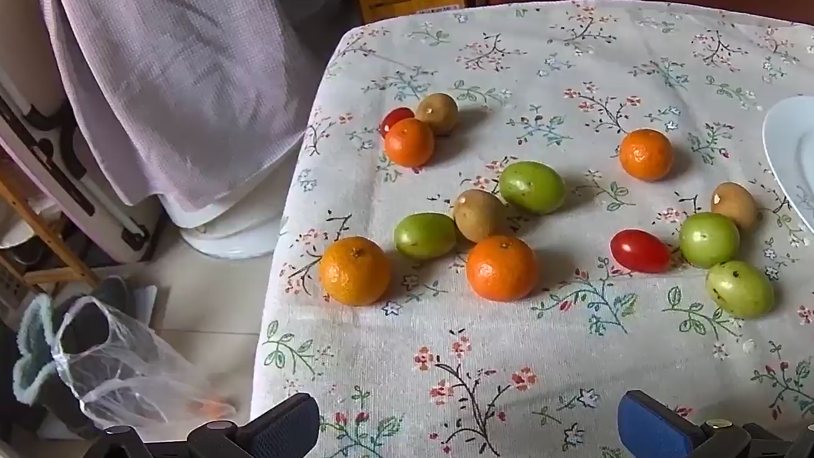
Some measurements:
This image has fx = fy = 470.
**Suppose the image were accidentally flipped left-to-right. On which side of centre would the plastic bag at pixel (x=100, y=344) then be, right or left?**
right

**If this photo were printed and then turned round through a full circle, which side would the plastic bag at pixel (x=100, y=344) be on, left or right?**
left

